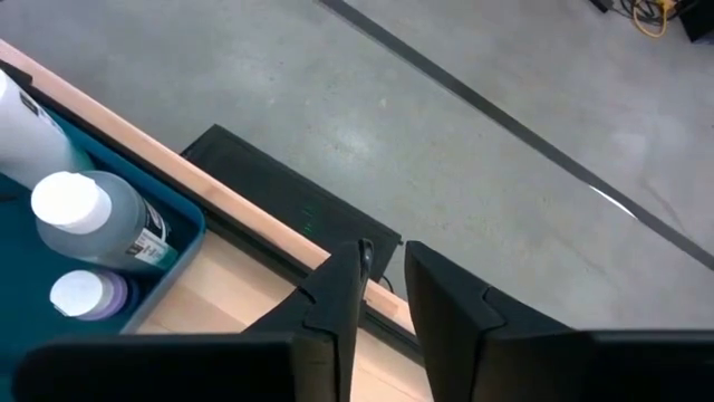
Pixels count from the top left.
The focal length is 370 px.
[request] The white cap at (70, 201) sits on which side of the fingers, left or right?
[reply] left
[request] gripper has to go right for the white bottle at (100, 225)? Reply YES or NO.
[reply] NO
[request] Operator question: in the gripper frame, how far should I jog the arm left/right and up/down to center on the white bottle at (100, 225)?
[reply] left: 14.3 cm and down: 2.3 cm
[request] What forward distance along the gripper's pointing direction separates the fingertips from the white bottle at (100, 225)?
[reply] 7.5 cm
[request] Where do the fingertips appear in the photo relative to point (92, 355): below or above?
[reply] above
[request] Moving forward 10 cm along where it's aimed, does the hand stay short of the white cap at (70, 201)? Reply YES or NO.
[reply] NO
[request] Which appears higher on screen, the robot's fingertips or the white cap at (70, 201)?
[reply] the white cap at (70, 201)
